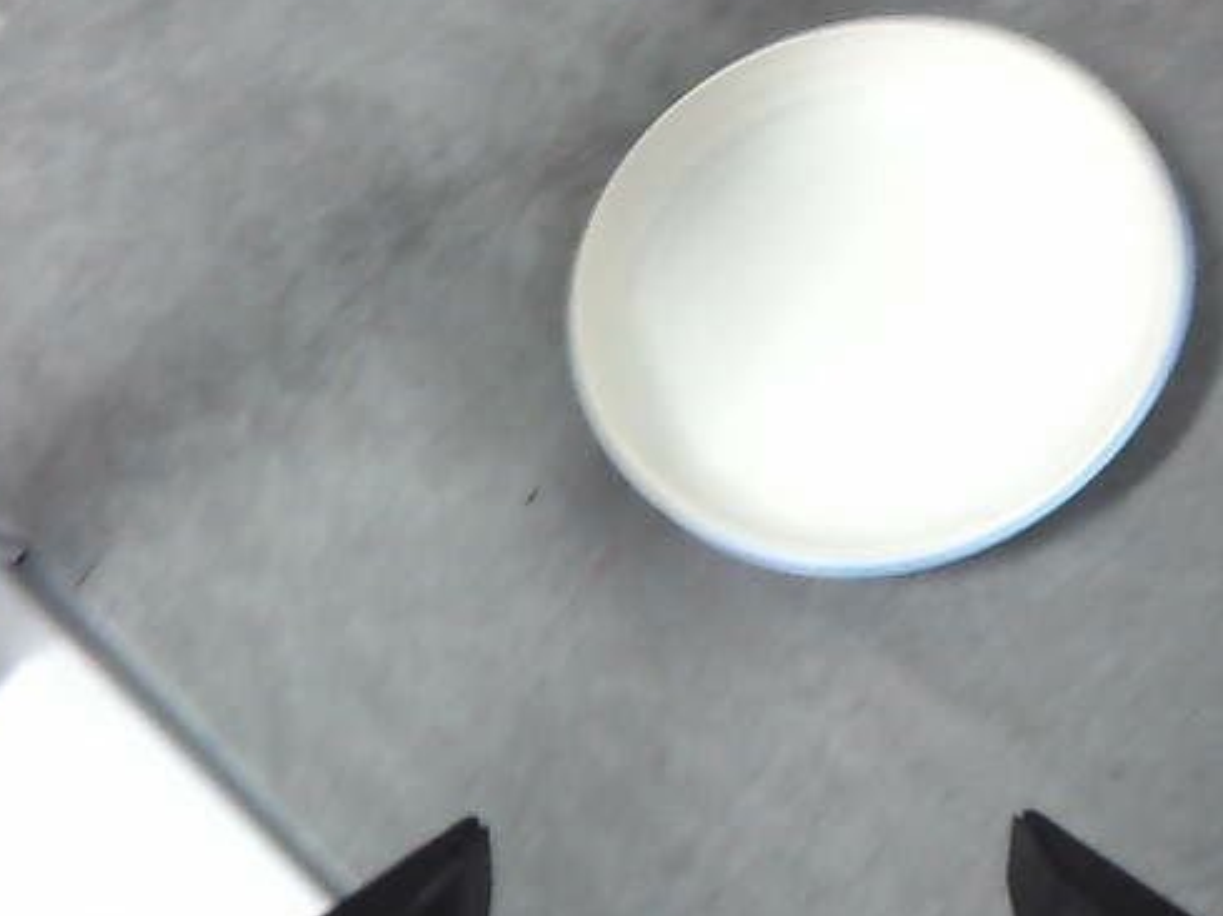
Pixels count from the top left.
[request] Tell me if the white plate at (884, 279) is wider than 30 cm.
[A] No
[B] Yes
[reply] [A] No
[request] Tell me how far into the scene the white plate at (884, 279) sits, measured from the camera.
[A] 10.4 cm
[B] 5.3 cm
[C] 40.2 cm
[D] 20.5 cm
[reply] [C] 40.2 cm
